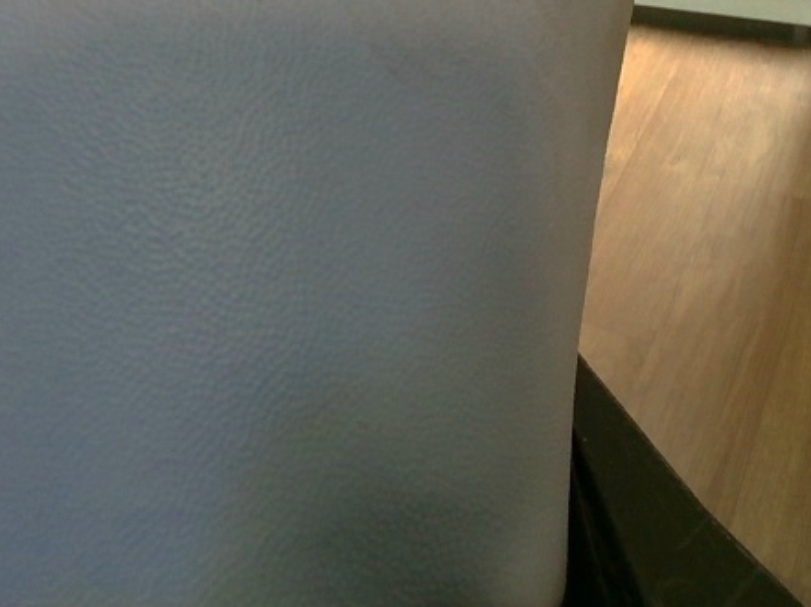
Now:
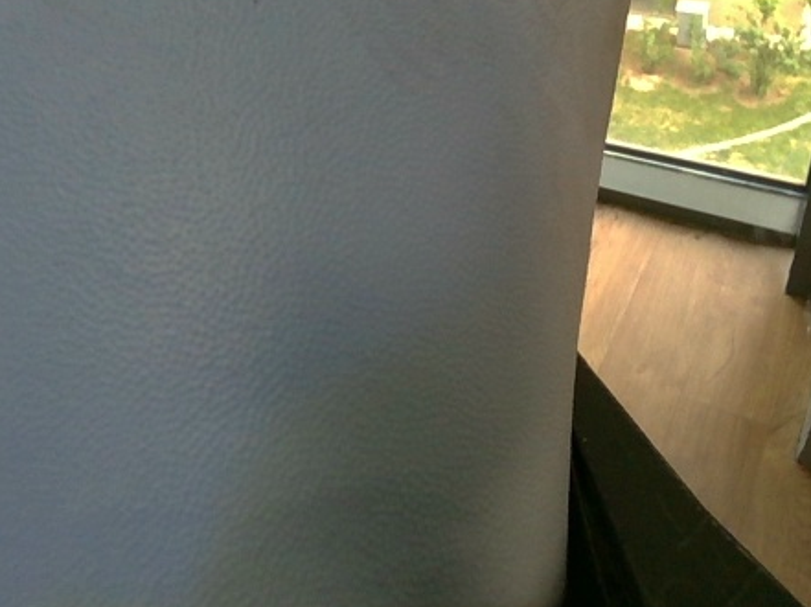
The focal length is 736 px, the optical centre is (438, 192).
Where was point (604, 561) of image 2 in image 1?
on the gripper
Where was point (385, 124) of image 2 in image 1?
[385, 107]
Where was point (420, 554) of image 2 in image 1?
on the gripper
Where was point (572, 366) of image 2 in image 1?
on the gripper
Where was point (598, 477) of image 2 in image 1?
on the gripper
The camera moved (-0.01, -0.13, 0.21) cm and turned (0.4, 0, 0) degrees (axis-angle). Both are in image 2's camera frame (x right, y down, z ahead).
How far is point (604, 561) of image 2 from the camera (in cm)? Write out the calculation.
In image 1: it moves with the camera, so can't triangulate
Depth by eye ≈ 6.2 cm
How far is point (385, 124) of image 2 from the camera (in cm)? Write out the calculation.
In image 1: (385, 107)
Lens distortion: small
Corrected for the turn = (385, 107) rotated by (-0.4, 0, 0) degrees = (385, 112)
Parallax in y = 112 - 124 = -12 px
Pixels from centre = 112 - 192 = -80 px
Depth = (focal length × move down - pixels from centre × move ahead) / parallax = (736 × (-0.13) - (-80) × 0.21) / (-12) = (-95.68 - (-16.8)) / (-12) = -78.88 / (-12) = 6.6 cm
